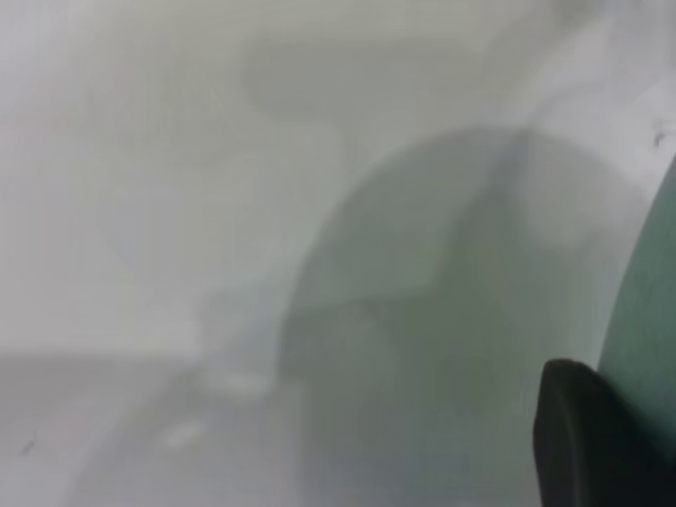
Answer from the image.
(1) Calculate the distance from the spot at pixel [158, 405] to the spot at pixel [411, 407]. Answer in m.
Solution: about 0.084 m
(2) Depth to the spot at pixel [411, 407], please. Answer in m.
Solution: about 0.223 m
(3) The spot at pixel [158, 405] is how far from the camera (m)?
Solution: about 0.189 m
